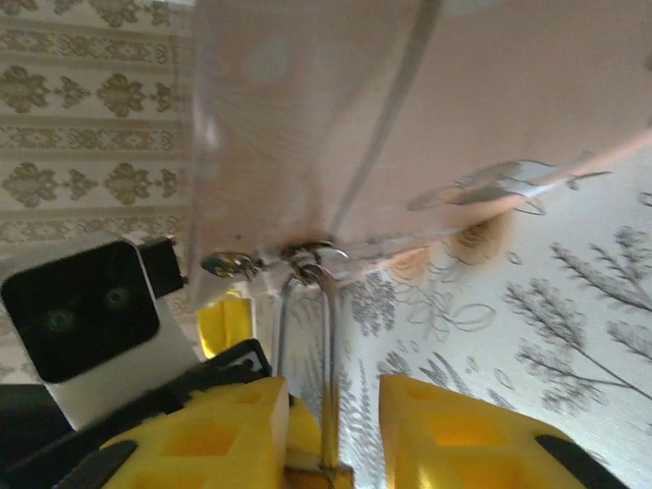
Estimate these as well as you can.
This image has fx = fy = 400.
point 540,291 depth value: 10.4 centimetres.
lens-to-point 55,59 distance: 60.3 centimetres.
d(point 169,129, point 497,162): 68.6 centimetres.
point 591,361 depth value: 9.2 centimetres.
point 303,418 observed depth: 11.4 centimetres.
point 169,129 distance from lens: 66.7 centimetres.
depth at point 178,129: 67.1 centimetres.
